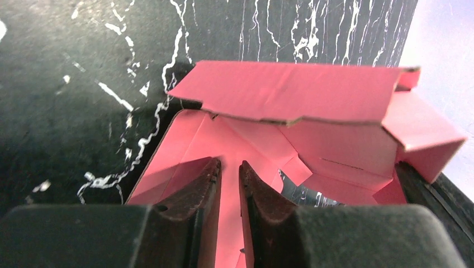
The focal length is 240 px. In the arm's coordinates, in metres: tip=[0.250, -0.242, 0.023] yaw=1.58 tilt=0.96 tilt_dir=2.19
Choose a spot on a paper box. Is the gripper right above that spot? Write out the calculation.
Paper box: at (264, 105)
Going straight down, the gripper lands at: (223, 162)
Offset right in the image ~ -0.036 m (measured in the arm's xy plane; from this camera angle, the point appears right of the landing spot)
Offset up in the image ~ 0.053 m
Image right, in the arm's axes = (cos(yaw), sin(yaw)) = (cos(1.58), sin(1.58)) = (-0.009, 1.000)
Image up, in the arm's axes = (-sin(yaw), cos(yaw)) = (-1.000, -0.009)
Move = offset right * image right + offset up * image up = -0.036 * (-0.009, 1.000) + 0.053 * (-1.000, -0.009) = (-0.053, -0.036) m
New position = tip + move = (0.250, -0.242) + (-0.053, -0.036) = (0.197, -0.278) m
Distance to move = sqrt((-0.053)**2 + (-0.036)**2) = 0.064 m
Lined up (within 0.02 m)? 0.064 >= 0.02, so no
